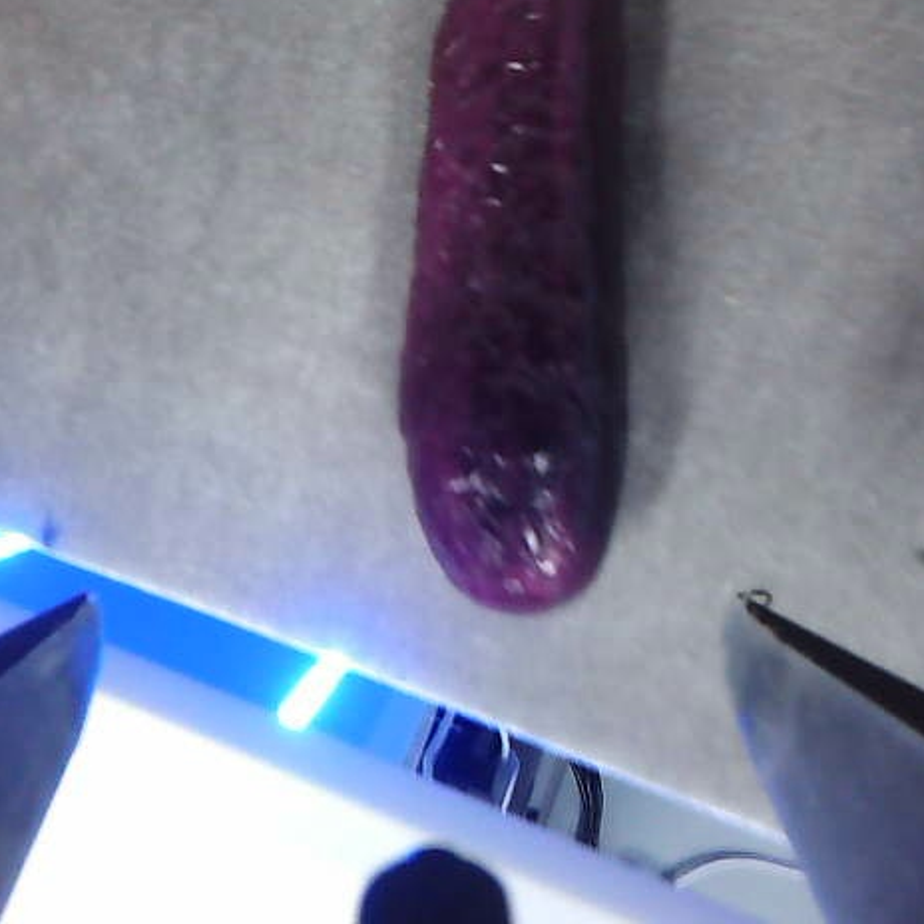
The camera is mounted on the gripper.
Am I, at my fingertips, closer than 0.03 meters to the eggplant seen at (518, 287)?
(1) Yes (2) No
2
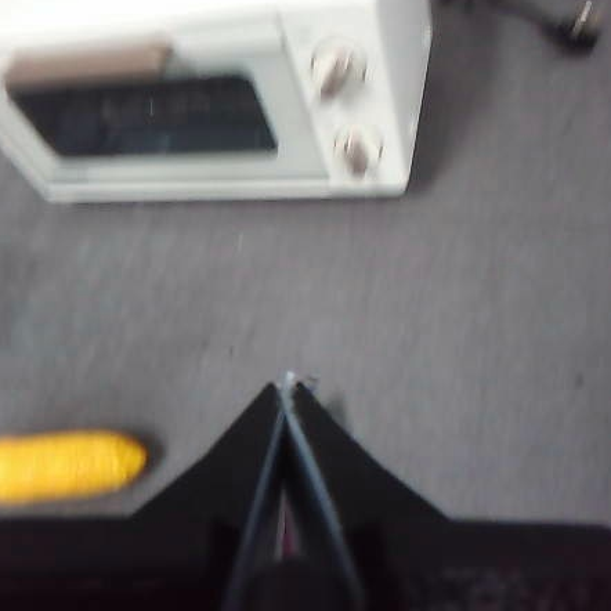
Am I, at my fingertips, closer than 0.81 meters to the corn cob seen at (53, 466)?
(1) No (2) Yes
2
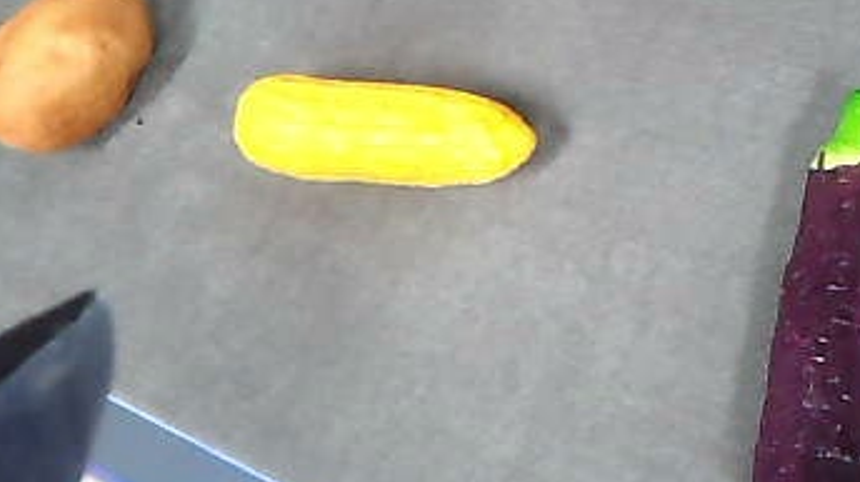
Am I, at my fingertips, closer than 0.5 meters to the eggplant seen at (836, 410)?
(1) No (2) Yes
2
